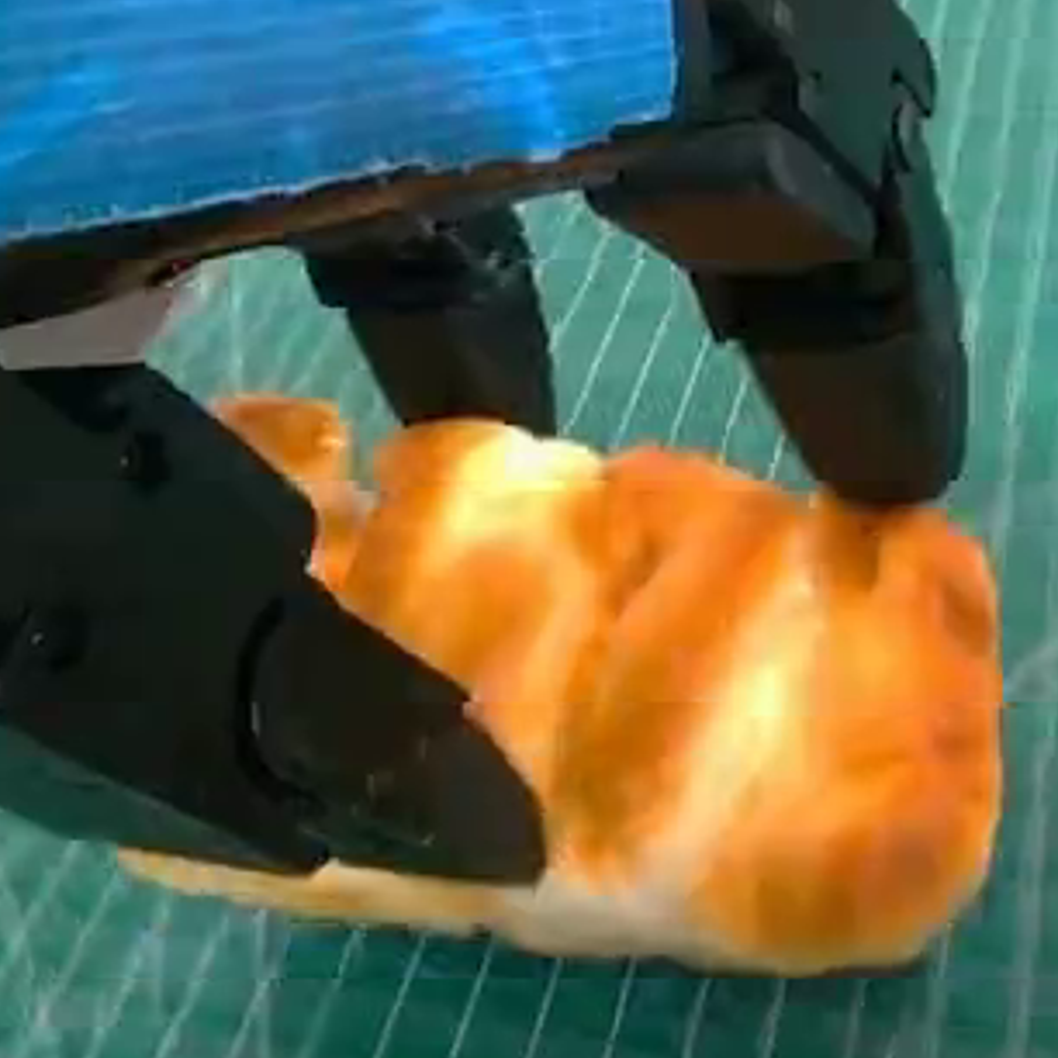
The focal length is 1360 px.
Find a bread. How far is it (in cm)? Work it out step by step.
Pixel: (672, 700)
Edges: (542, 951), (619, 452)
Apparent size = √((619 − 542)² + (951 − 452)²) = 505 px
Physical size ≈ 5.8 cm
Distance = focal length × physical size ÷ apparent size = 1360 × 5.8 ÷ 505 = 15.6 cm
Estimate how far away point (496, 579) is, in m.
0.153
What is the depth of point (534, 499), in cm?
16.0
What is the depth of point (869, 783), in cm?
14.5
